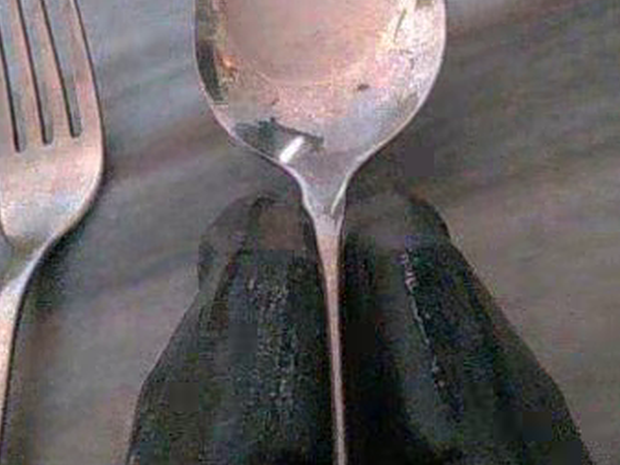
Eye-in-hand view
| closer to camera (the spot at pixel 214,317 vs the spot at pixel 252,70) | The spot at pixel 214,317 |
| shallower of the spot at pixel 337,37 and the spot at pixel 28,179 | The spot at pixel 337,37 |
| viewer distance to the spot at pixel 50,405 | 0.107 m |
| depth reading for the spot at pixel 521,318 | 0.096 m |
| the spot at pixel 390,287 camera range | 0.077 m |
